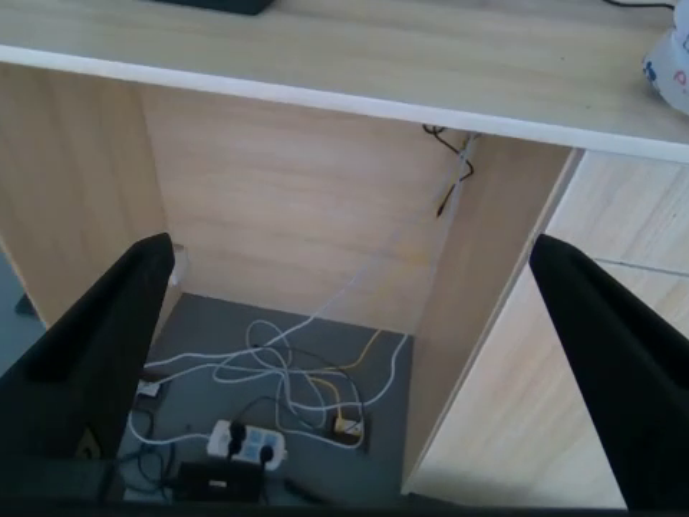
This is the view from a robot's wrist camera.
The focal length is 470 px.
> Please tell me the depth of point (172, 450) as seen from the camera.
About 43.5 in.
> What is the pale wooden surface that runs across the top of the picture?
A desktop
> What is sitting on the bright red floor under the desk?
The floor is dark grey, not red; cables lie on it.
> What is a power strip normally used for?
It is used to supply electricity to several plugged-in devices from one wall outlet.
> what's the real distance point (91, 243) to the power strip at (238, 440)
Straight line: 22.2 in.
> If you measured straight from point (172, 450) to point (369, 236) with a ruler, what would you get?
Close to 27.7 in.
